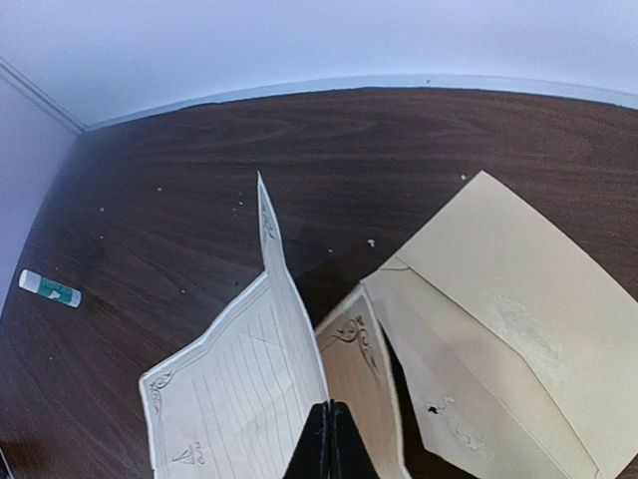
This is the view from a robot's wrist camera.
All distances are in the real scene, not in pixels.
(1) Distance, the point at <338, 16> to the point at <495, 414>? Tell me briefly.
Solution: 0.342 m
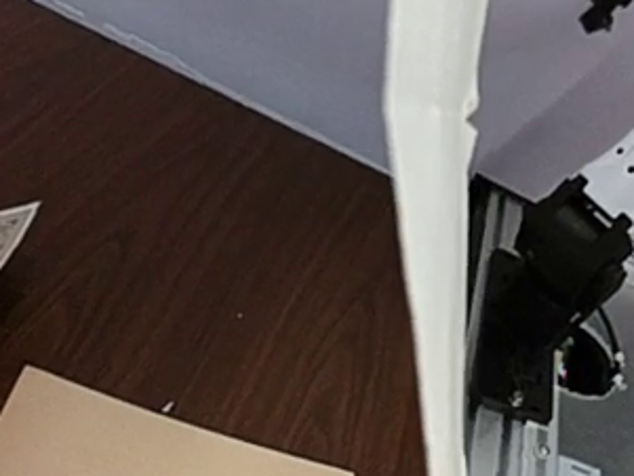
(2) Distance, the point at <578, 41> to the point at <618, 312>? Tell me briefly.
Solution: 0.278 m
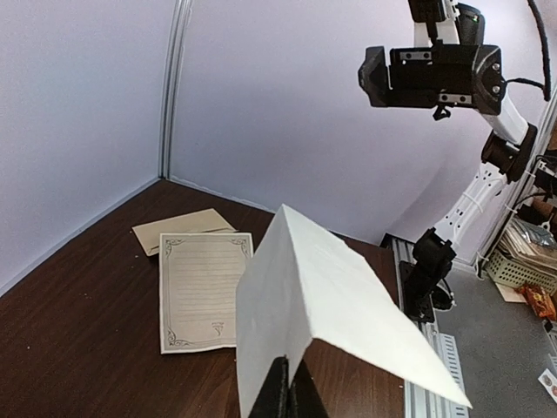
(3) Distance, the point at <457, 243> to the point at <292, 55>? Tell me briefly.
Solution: 0.572 m
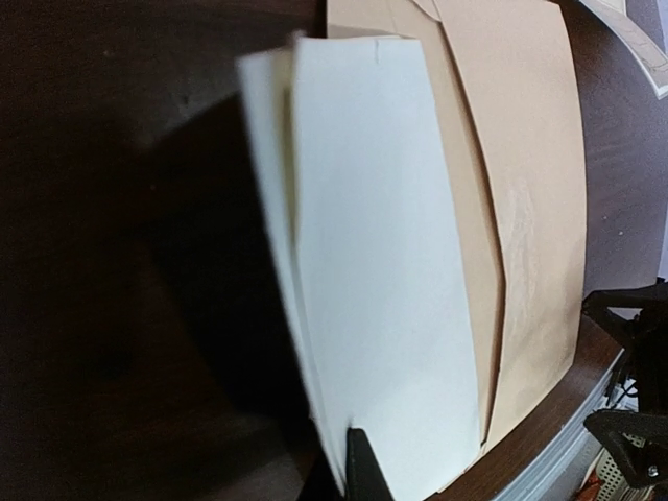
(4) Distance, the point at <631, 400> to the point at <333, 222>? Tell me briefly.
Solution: 0.705 m
